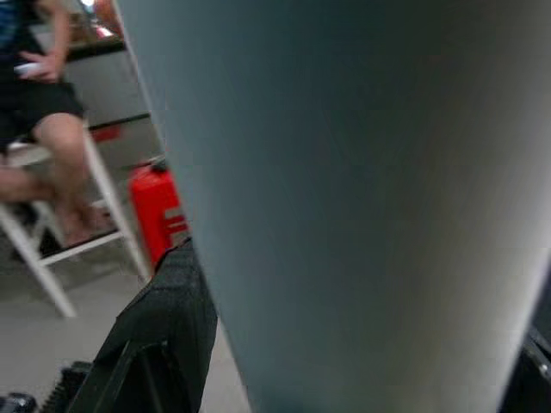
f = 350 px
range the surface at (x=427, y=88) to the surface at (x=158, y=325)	5.8 cm
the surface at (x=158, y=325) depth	6.4 cm
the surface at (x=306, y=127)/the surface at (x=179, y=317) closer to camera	the surface at (x=306, y=127)
